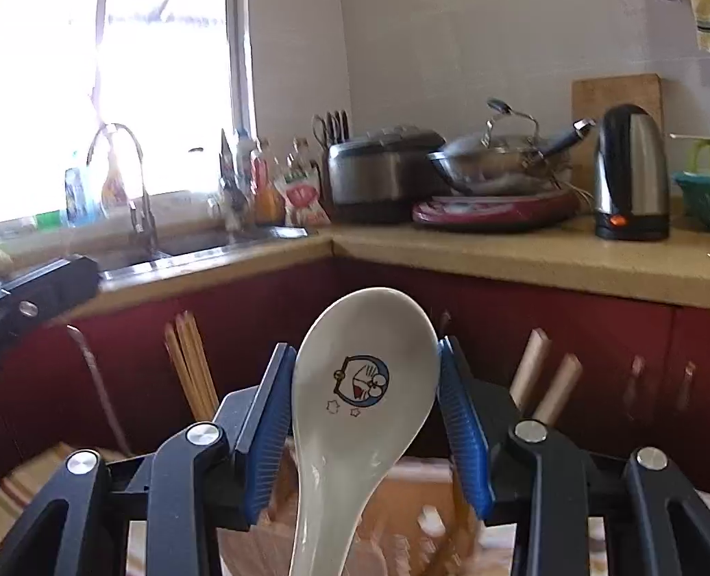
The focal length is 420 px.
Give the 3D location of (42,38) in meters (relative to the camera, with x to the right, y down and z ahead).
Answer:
(-1.060, -0.799, 0.917)

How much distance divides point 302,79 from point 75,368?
4.287ft

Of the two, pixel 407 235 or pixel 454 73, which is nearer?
pixel 407 235

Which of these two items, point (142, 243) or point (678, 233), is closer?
point (678, 233)

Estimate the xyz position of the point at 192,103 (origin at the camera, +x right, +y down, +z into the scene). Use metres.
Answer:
(-0.587, -0.650, 1.318)

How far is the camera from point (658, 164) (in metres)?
0.536

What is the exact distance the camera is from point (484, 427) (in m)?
0.085

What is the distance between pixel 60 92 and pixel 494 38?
139.9 cm

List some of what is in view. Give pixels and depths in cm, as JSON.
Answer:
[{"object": "kettle", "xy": [631, 179], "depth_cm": 54.8}, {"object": "worktop", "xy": [652, 268], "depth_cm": 44.2}, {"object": "white ceramic spoon", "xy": [357, 398], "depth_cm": 11.0}]

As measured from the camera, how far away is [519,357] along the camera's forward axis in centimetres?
62.8

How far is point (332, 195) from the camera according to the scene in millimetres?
1102

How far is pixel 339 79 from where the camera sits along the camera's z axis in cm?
156.4

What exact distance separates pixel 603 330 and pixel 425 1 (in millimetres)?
1257

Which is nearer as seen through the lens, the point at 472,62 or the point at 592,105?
the point at 592,105

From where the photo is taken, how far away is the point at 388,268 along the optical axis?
32.32 inches

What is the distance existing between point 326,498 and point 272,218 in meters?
1.186

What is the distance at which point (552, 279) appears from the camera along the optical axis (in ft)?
1.784

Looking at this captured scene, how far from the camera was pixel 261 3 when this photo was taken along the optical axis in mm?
1287
